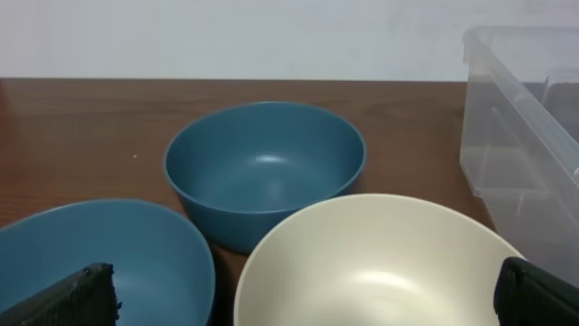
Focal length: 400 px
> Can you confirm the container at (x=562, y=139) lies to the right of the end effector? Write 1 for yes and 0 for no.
1
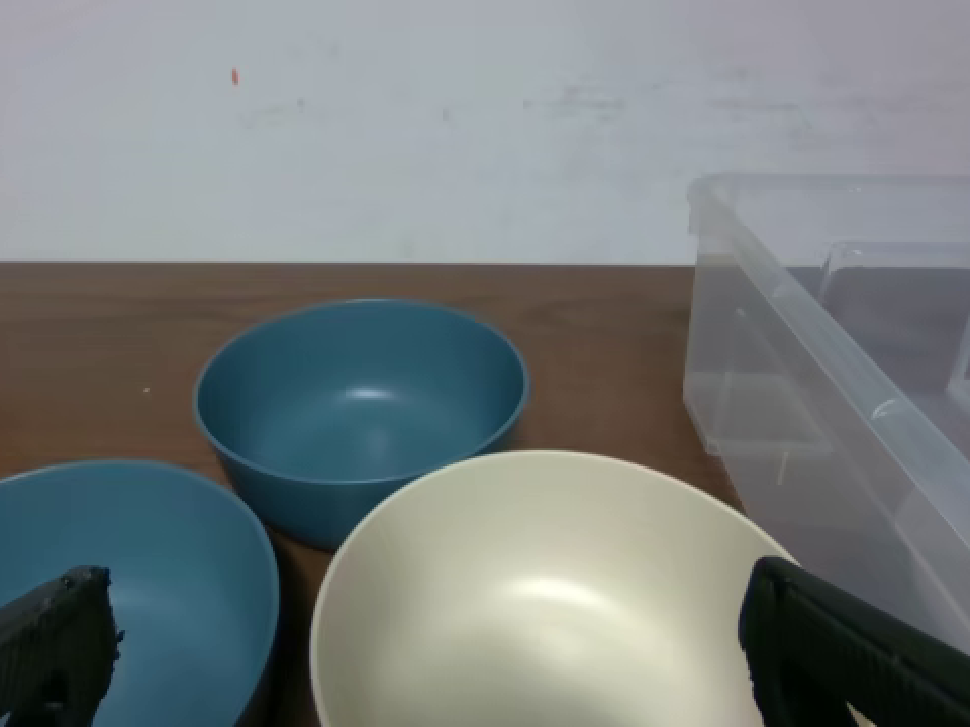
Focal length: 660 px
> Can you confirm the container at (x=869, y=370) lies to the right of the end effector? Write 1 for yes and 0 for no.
1
